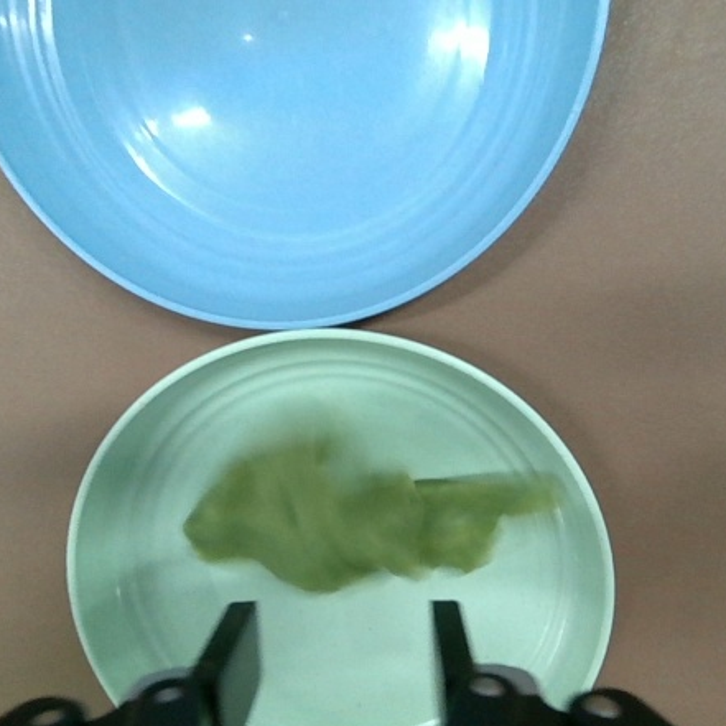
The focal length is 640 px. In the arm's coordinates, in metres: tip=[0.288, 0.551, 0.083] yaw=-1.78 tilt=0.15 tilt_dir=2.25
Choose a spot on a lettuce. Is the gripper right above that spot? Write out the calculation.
Lettuce: pixel (349, 521)
Spot straight below the gripper: (371, 521)
Gap right in the picture ≈ -0.008 m
Gap up in the picture ≈ -0.001 m
Picture right, in the arm's axes = (cos(yaw), sin(yaw)) = (cos(-1.78), sin(-1.78)) = (-0.208, -0.978)
Picture up, in the arm's axes = (-sin(yaw), cos(yaw)) = (0.978, -0.208)
Move = gap right × picture right + gap up × picture up = -0.008 × (-0.208, -0.978) + (-0.001) × (0.978, -0.208) = (0.001, 0.008) m
Goal = tip + move = (0.288, 0.551) + (0.001, 0.008) = (0.289, 0.559) m
Length of the move = √(0.001² + 0.008²) = 0.008 m
Lined up (within 0.02 m)? 0.008 < 0.02, so yes
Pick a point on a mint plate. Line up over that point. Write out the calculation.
Mint plate: pixel (547, 608)
Spot straight below the gripper: (371, 521)
Gap right in the picture ≈ 0.065 m
Gap up in the picture ≈ -0.034 m
Picture right, in the arm's axes = (cos(yaw), sin(yaw)) = (cos(-1.78), sin(-1.78)) = (-0.208, -0.978)
Picture up, in the arm's axes = (-sin(yaw), cos(yaw)) = (0.978, -0.208)
Move = gap right × picture right + gap up × picture up = 0.065 × (-0.208, -0.978) + (-0.034) × (0.978, -0.208) = (-0.047, -0.056) m
Goal = tip + move = (0.288, 0.551) + (-0.047, -0.056) = (0.241, 0.495) m
Length of the move = √((-0.047)² + (-0.056)²) = 0.073 m
Lined up to begin with (within 0.02 m)? 0.073 ≥ 0.02, so no
